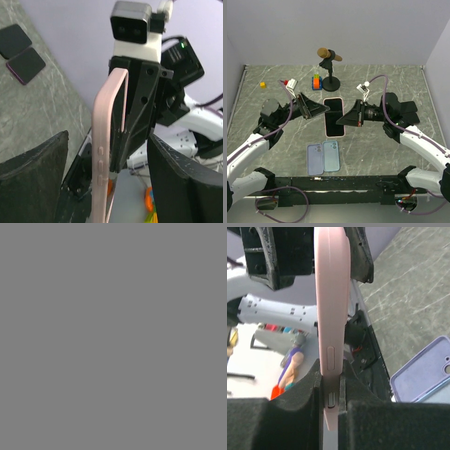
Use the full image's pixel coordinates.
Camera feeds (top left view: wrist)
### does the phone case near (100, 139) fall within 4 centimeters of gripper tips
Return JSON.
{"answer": true}

